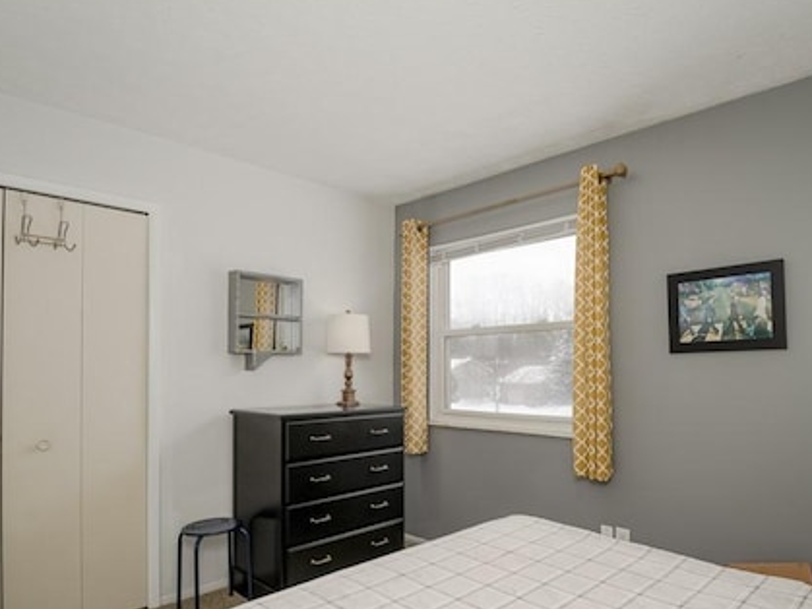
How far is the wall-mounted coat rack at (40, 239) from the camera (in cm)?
254.2
